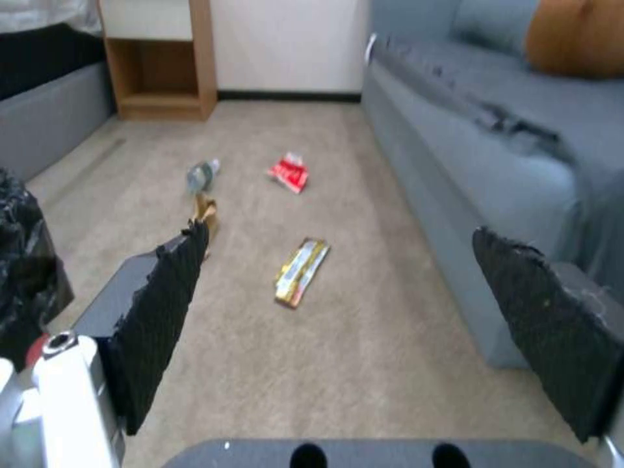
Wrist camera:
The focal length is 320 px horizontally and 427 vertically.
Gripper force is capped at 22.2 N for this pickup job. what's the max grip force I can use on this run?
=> 22.2 N
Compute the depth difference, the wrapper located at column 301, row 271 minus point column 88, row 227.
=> About -120 mm.
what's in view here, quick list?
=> Clear bottle, red wrapper, brown crumpled piece, yellow and white wrapper, black plastic bag, grey couch, orange-brown cushion, wooden cabinet, gripper fingers
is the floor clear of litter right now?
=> No, there are still several pieces of trash lying on the carpet.
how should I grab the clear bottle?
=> Close the fingers gently around its body, since it looks like thin plastic that could crush or roll away.
